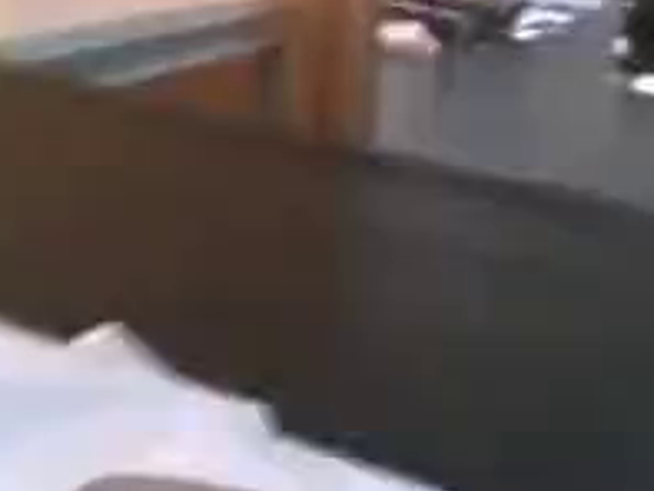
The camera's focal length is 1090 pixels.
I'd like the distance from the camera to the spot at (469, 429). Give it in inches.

about 13.7 in

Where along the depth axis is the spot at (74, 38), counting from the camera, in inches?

about 35.7 in

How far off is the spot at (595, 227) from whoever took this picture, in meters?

about 0.545 m

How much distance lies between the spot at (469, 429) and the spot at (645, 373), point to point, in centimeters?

about 8.6 cm

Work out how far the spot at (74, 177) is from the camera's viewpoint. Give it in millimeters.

about 555 mm

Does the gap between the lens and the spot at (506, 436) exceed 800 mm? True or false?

false

